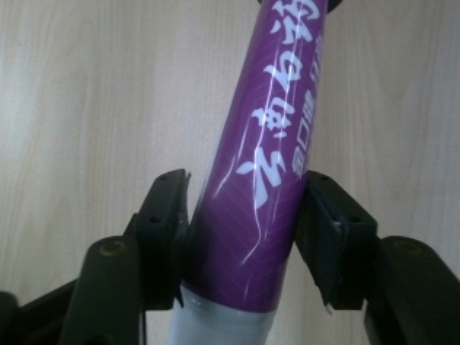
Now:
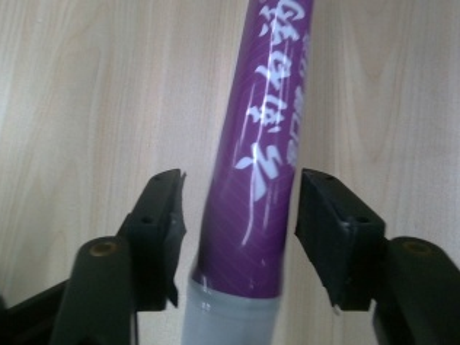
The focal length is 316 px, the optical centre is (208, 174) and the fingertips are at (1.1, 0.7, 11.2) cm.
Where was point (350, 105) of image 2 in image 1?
[367, 131]
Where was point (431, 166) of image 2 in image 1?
out of view
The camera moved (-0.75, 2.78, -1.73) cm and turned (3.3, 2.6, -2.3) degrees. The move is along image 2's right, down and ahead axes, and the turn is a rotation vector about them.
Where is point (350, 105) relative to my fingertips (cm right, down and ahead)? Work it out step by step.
In image 1: (367, 131)
Lens distortion: small
With the camera's turn undone = (367, 131) rotated by (-3.3, -2.6, 2.3) degrees = (350, 156)
Disparity in y = 156 - 105 = 51 px
Pixels from centre = 156 - 174 = -18 px
Depth = (focal length * move down - pixels from centre * move ahead) / disparity = (316 * 2.78 - (-18) * (-1.73)) / 51 = (878.48 - 31.14) / 51 = 847.34 / 51 = 16.6 cm
Right of the camera = (x - centre x) * depth / focal length = (350 - 208) * 16.6 / 316 = 7.5 cm
Down from the camera = (y - centre y) * depth / focal length = (105 - 174) * 16.6 / 316 = -3.6 cm
Offset = (right, down, depth) - fingertips = (7.5, -3.6, 16.6) - (1.1, 0.7, 11.2) = (6.4, -4.3, 5.4) cm
If I closed now, would that point be between the fingertips? no
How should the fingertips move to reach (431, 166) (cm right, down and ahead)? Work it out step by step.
In image 1: out of view, so can't triangulate
Depth by eye ~ 15.4 cm
Right of the camera = (x - centre x) * depth / focal length = (431 - 208) * 15.4 / 316 = 10.9 cm
Down from the camera = (y - centre y) * depth / focal length = (166 - 174) * 15.4 / 316 = -0.4 cm
Offset = (right, down, depth) - fingertips = (10.9, -0.4, 15.4) - (1.1, 0.7, 11.2) = (9.8, -1.1, 4.2) cm
If I closed now, would that point be between the fingertips? no
